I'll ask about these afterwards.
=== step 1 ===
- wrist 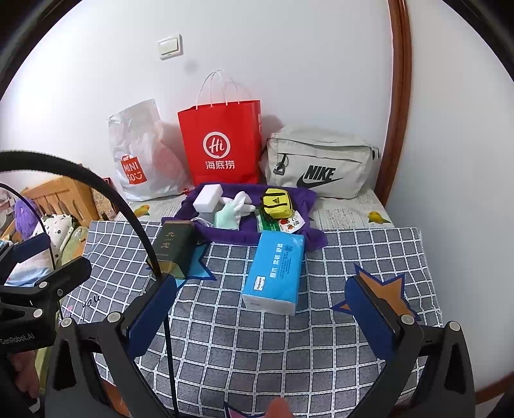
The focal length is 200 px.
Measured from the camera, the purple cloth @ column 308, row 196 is 0.53 m away.
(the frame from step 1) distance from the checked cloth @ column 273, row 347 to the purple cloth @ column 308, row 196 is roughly 0.39 m
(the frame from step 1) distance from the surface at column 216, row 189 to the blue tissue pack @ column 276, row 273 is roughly 0.30 m
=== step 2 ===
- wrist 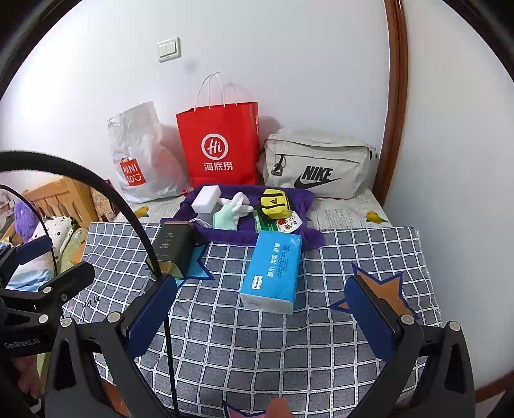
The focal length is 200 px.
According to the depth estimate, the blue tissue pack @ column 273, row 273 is 0.33 m from the camera.
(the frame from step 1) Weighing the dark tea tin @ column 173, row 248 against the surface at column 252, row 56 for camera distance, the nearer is the dark tea tin @ column 173, row 248.
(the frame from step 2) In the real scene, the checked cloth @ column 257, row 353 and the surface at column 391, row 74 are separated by 0.89 m, point to point.
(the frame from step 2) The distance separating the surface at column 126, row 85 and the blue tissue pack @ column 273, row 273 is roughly 0.85 m.
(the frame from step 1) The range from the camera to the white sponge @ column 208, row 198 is 0.49 m.
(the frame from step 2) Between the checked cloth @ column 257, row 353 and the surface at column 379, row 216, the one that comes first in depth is the checked cloth @ column 257, row 353.
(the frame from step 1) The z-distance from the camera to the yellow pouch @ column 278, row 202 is 0.51 m.
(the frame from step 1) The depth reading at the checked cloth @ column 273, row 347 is 0.27 m.
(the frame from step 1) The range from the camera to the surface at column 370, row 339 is 0.07 m.
